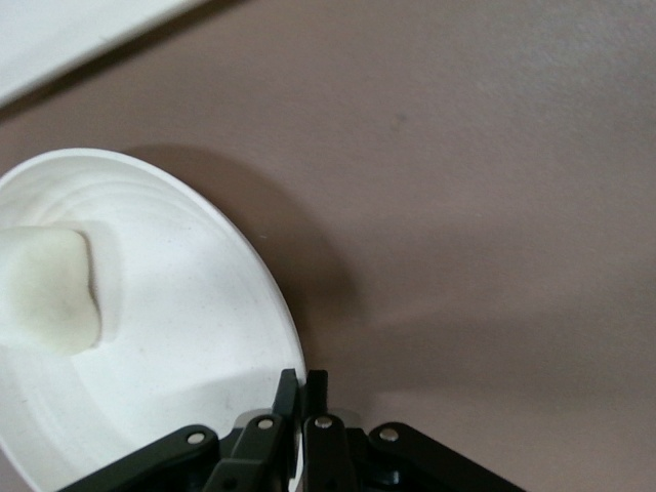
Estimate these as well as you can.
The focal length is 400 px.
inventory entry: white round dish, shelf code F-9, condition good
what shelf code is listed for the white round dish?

the shelf code listed is F-9.

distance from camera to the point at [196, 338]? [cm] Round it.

Approx. 19 centimetres

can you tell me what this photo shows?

a black gripper is at the rim of a round white dish holding a pale lump, on a brownish surface with the edge of something white in the top left corner.

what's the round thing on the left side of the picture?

it's a white dish with a pale, soft-looking lump in it.

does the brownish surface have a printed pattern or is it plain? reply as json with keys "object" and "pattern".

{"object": "brownish surface", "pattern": "plain"}

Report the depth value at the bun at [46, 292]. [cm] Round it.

Approx. 19 centimetres

